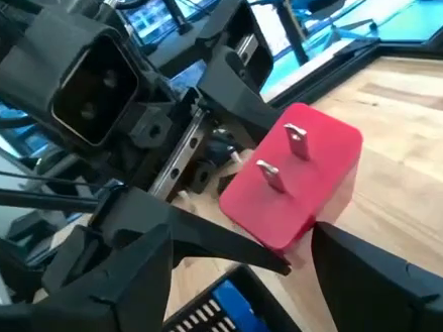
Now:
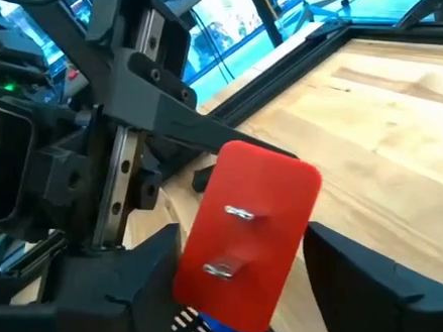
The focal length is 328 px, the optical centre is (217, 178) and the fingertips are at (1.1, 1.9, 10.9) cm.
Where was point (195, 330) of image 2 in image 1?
[215, 325]
